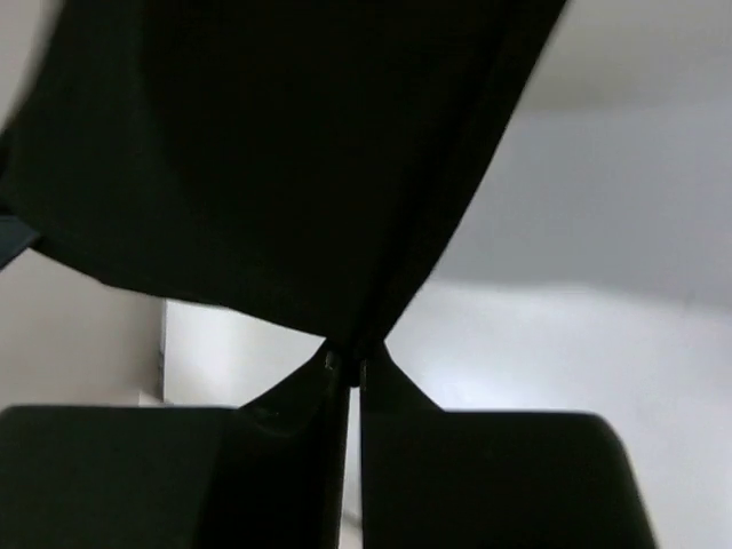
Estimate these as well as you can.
### What's the depth of the surface at (709, 524) in this frame?
roughly 34.4 centimetres

### What distance is there between the surface at (374, 466) and the surface at (650, 507)?
roughly 44.2 centimetres

### Determine the distance from the surface at (261, 403) to the surface at (213, 320).
roughly 66.3 centimetres

### Tell me the distance between the surface at (146, 525) and the surface at (509, 159).
roughly 42.2 centimetres

### Work out how far the surface at (374, 466) is from the camera's viewpoint.
roughly 3.3 centimetres

### How far off is the surface at (650, 507) from whoever took this picture?
roughly 36.6 centimetres

